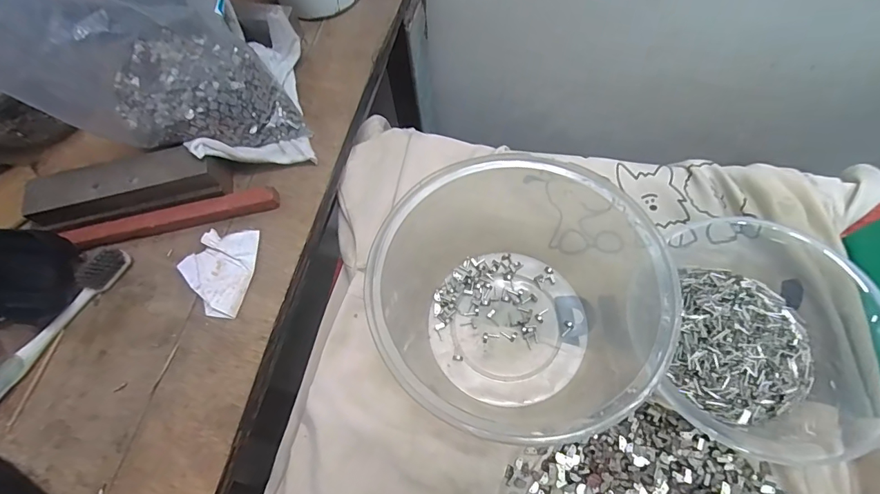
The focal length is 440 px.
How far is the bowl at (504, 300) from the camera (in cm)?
24.6
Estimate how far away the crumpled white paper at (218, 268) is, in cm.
26.2
